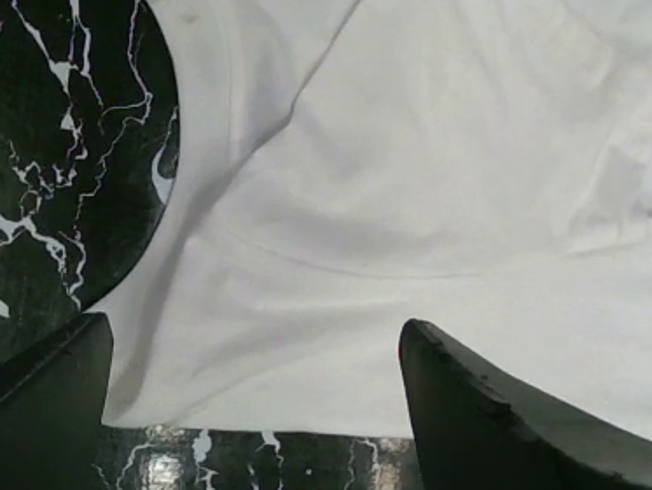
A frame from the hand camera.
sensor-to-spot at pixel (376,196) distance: 31.9 centimeters
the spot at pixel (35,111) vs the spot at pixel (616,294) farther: the spot at pixel (616,294)
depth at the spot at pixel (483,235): 34.3 centimeters
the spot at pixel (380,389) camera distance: 33.9 centimeters
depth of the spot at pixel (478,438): 10.1 centimeters
